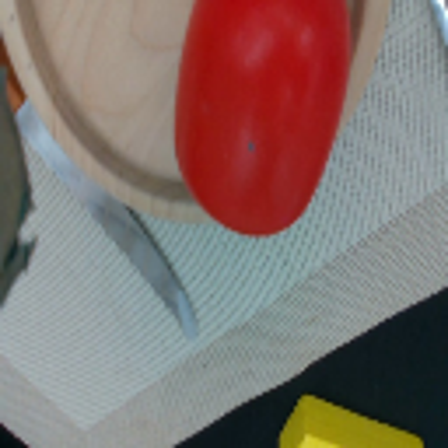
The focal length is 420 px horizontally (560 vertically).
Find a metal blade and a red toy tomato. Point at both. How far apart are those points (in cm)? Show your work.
Metal blade: at (117, 222), depth ≈ 20.8 cm
Red toy tomato: at (264, 82), depth ≈ 13.2 cm
Difference in the image plane ≈ 7.2 cm
Depth difference = 20.8 - 13.2 = 7.6 cm
Straight-line distance = √(difference in the image plane² + depth difference²) = √(7.2² + 7.6²) = 10.5 cm
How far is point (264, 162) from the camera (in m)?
0.140
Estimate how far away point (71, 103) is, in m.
0.177
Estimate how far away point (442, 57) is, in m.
0.186
